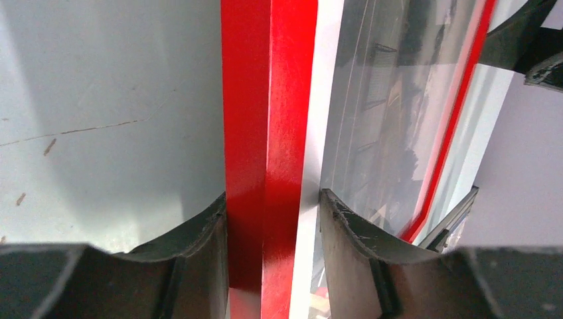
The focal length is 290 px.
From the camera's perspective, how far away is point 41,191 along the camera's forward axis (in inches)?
3.75

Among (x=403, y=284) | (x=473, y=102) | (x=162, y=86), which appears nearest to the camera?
(x=403, y=284)

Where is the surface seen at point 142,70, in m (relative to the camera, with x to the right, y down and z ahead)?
(-0.052, -0.032, 0.104)

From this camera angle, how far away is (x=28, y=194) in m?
0.093

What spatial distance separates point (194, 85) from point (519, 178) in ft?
2.661

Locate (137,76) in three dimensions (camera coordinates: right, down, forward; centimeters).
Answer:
(-5.3, -3.0, 10.3)

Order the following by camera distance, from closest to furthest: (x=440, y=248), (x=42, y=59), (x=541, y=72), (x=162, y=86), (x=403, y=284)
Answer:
(x=403, y=284) < (x=42, y=59) < (x=162, y=86) < (x=541, y=72) < (x=440, y=248)

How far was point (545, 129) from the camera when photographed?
60.6 centimetres

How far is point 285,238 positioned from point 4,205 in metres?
0.097

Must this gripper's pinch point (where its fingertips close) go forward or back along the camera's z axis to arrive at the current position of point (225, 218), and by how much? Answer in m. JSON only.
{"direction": "back", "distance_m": 0.039}

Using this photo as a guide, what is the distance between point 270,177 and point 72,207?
2.89 inches

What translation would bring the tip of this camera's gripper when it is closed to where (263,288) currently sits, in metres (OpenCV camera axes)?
(-0.007, 0.035, -0.030)

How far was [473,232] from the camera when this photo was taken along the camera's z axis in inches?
30.72

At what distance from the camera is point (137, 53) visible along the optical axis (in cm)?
10.1

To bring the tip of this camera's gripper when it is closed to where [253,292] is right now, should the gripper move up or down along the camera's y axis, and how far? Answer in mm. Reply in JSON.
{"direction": "down", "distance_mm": 38}

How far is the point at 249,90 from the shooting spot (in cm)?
9.5

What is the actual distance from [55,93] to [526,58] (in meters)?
0.435

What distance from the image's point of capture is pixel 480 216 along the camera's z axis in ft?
2.479

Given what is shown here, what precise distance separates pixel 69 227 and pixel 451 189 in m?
0.584

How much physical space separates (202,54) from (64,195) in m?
0.073

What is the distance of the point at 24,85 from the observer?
0.274 ft

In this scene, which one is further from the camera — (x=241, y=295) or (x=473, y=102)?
(x=473, y=102)

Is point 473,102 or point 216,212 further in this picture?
point 473,102

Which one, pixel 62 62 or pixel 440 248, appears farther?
pixel 440 248

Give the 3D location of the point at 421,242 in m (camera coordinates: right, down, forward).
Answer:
(0.250, 0.149, 0.516)

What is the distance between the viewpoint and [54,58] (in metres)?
0.086

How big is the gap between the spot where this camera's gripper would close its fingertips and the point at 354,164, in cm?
8.5
